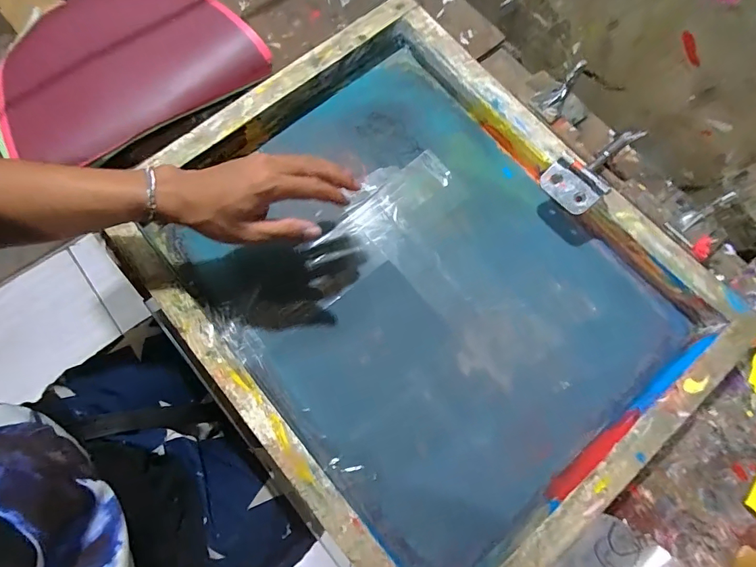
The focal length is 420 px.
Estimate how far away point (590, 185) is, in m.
0.450
